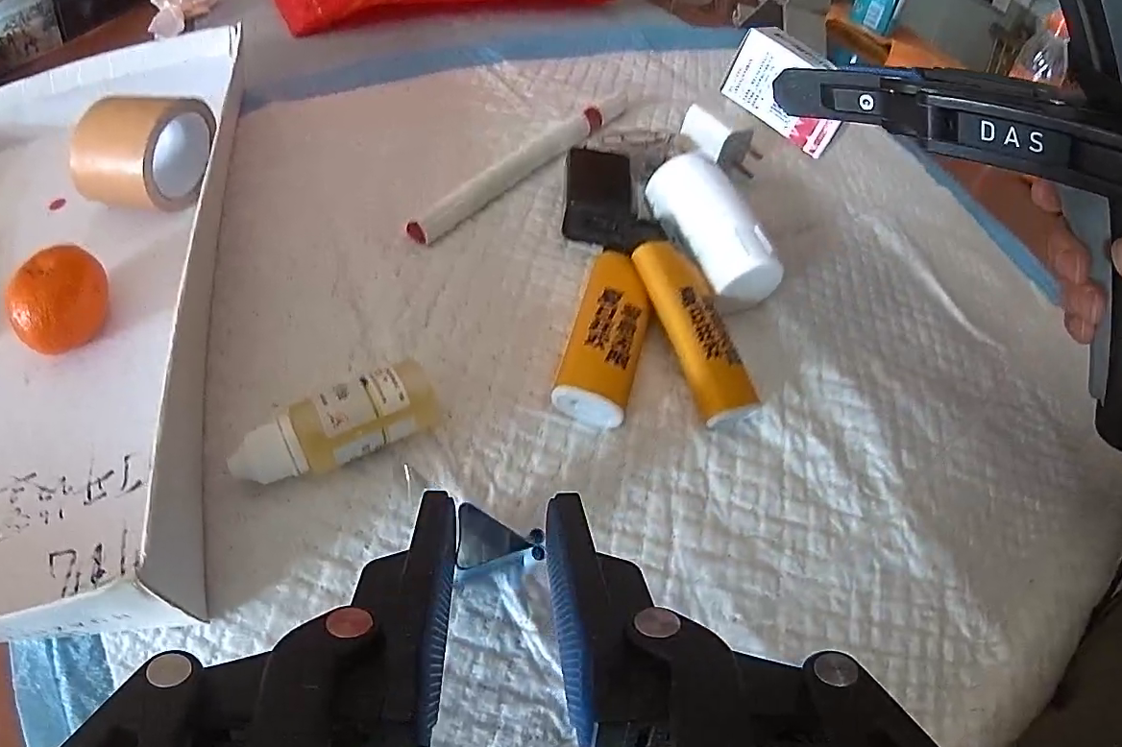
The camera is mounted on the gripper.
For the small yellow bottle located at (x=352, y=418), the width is 2.1cm.
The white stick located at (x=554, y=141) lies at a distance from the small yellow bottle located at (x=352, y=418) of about 17.6cm.
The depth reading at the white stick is 26.5cm.
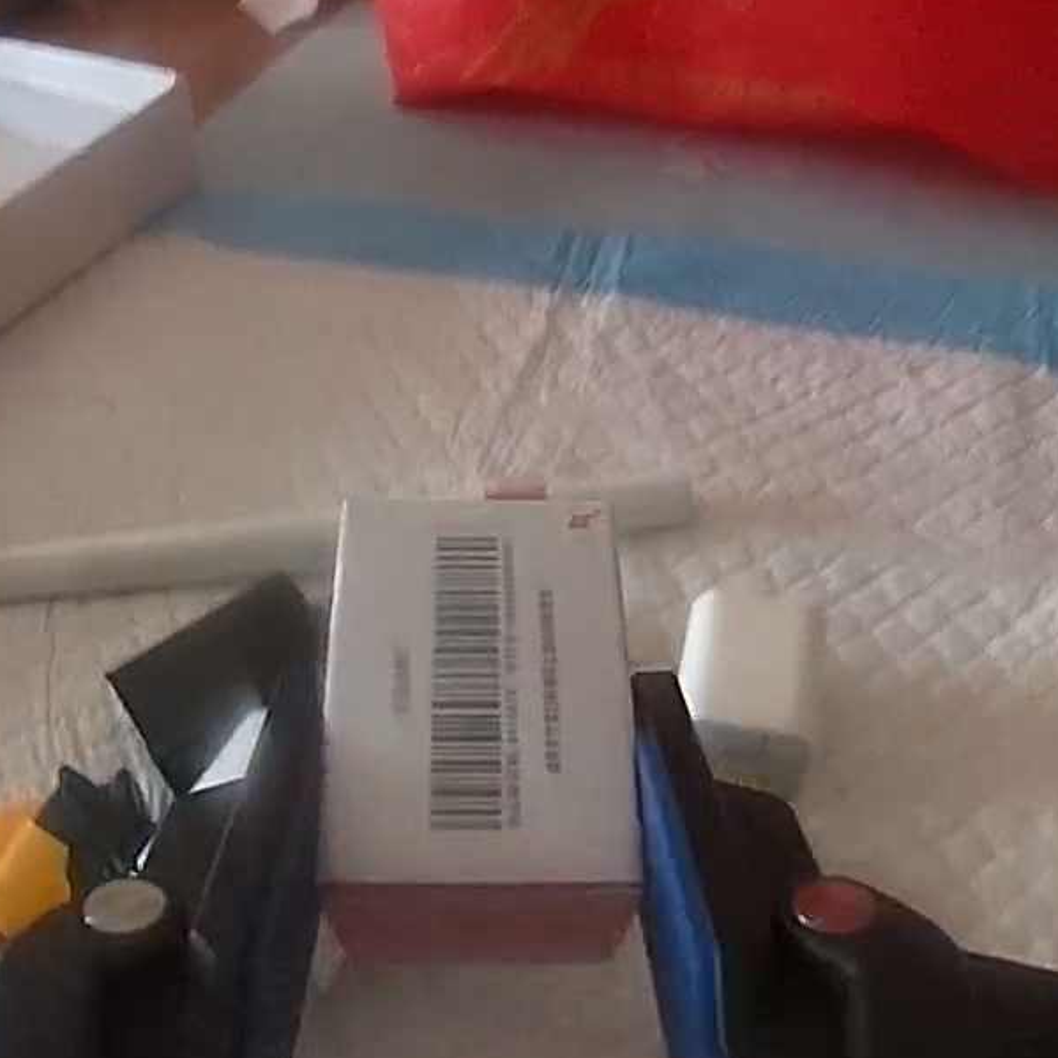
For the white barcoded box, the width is 3.1cm.
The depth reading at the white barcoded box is 11.0cm.
